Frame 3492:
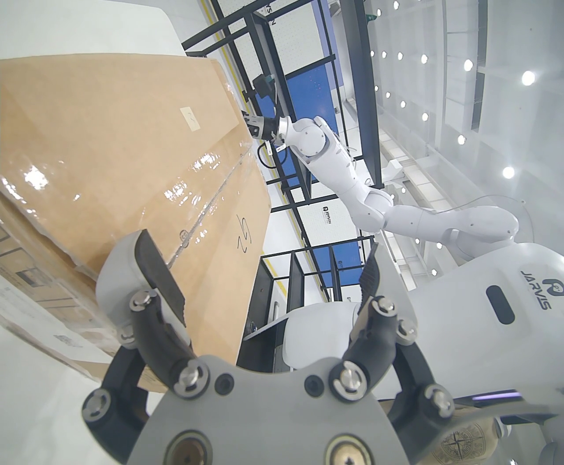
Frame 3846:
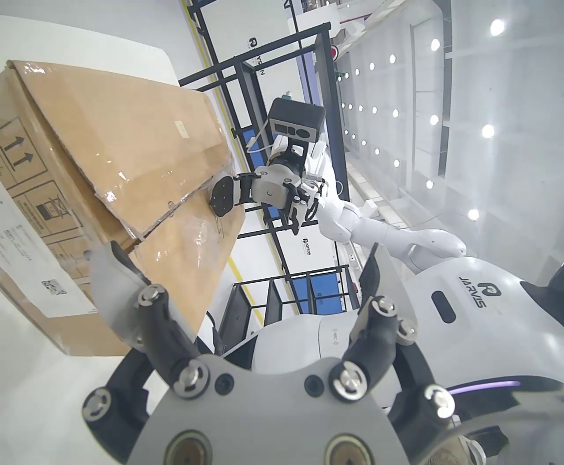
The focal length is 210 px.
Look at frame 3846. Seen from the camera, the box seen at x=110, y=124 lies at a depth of 0.145 meters.
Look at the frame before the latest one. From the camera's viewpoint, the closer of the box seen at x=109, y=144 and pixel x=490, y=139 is the box seen at x=109, y=144.
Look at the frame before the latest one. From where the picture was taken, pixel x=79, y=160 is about 0.090 meters away.
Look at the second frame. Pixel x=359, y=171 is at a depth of 5.675 meters.
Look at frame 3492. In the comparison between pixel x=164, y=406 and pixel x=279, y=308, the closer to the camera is pixel x=164, y=406.
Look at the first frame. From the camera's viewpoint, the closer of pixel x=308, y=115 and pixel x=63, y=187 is pixel x=63, y=187.
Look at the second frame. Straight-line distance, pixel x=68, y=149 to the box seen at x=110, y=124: 0.045 meters.
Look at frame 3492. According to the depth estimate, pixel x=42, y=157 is 0.077 meters from the camera.
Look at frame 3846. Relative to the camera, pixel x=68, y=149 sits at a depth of 0.112 meters.
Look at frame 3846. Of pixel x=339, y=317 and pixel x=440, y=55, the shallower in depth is pixel x=339, y=317.
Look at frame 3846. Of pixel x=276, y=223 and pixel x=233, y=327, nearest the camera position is pixel x=233, y=327.
